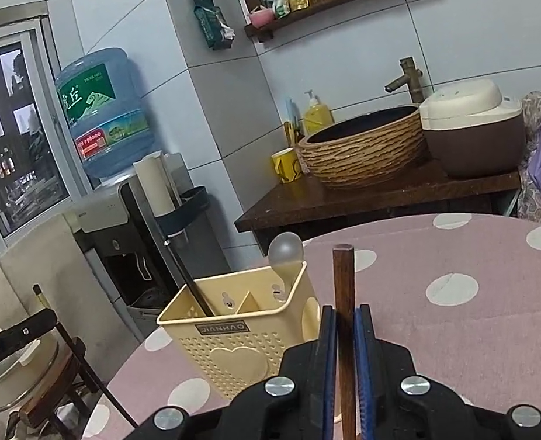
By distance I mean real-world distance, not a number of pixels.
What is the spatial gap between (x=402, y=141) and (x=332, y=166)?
18.9 cm

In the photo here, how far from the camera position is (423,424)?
0.199 feet

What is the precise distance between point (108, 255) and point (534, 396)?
120.6 centimetres

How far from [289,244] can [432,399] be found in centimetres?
25.8

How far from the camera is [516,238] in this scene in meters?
0.440

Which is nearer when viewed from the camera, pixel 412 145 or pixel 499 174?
pixel 499 174

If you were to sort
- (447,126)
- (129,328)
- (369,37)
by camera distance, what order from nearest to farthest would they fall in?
1. (447,126)
2. (369,37)
3. (129,328)

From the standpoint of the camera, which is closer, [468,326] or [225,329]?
[225,329]

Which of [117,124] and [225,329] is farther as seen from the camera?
[117,124]

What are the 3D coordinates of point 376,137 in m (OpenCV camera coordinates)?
(0.247, -0.200, 0.813)

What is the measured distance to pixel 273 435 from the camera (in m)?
0.065

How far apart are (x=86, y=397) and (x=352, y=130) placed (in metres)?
1.083

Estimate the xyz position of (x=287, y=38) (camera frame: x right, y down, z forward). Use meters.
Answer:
(0.038, -0.670, 1.212)

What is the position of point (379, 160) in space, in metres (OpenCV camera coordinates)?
(0.263, -0.148, 0.842)

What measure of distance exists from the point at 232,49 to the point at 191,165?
0.436 m

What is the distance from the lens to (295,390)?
7.5cm

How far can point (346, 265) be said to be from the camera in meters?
0.132

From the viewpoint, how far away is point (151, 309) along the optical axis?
1.153m

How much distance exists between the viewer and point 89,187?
1.235 metres

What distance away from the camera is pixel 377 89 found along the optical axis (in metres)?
1.145

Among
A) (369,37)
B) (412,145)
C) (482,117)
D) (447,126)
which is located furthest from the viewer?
(369,37)

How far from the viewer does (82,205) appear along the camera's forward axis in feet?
3.530

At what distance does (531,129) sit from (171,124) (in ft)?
3.470
